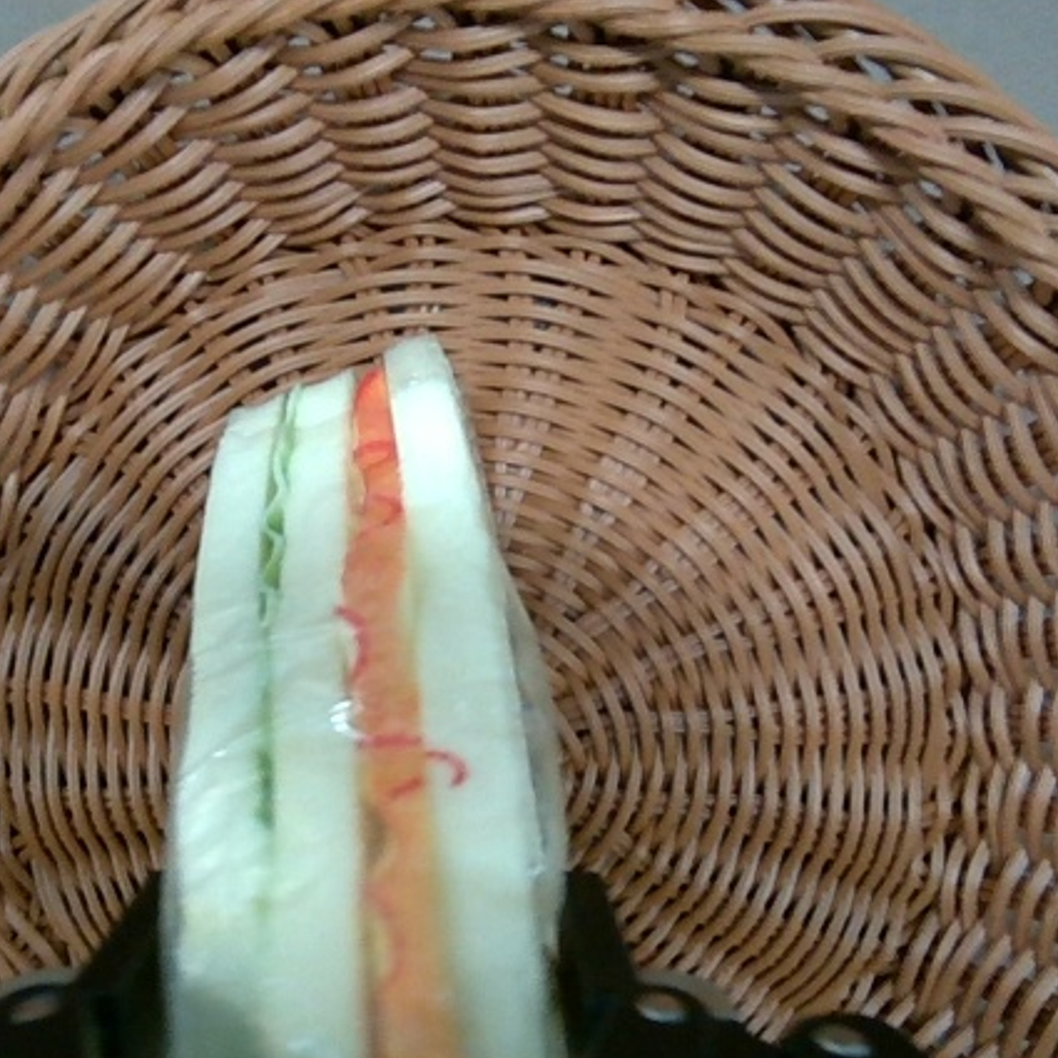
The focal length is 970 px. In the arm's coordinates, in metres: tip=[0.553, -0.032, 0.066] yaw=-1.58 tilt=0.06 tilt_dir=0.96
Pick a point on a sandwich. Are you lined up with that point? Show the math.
Sandwich: pixel (357, 817)
Where the gripper would land: (380, 914)
Offset right in the picture ≈ 0.002 m
Offset up in the picture ≈ 0.029 m
Picture right, in the arm's axes = (cos(yaw), sin(yaw)) = (cos(-1.58), sin(-1.58)) = (-0.009, -1.000)
Picture up, in the arm's axes = (-sin(yaw), cos(yaw)) = (1.000, -0.009)
Move = offset right × picture right + offset up × picture up = 0.002 × (-0.009, -1.000) + 0.029 × (1.000, -0.009) = (0.029, -0.002) m
Goal = tip + move = (0.553, -0.032) + (0.029, -0.002) = (0.582, -0.034) m
Length of the move = √(0.029² + (-0.002)²) = 0.029 m
Lined up (within 0.02 m)? 0.029 ≥ 0.02, so no
